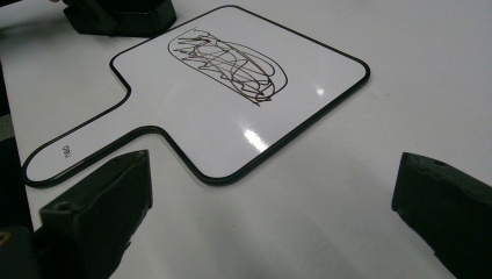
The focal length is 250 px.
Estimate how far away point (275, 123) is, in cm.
17.4
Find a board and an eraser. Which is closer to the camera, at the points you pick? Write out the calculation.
Board: at (232, 92), depth ≈ 20.0 cm
Eraser: at (125, 14), depth ≈ 26.8 cm
Compare the depths: 20.0 < 26.8
Answer: board
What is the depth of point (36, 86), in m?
0.246
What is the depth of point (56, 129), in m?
0.202
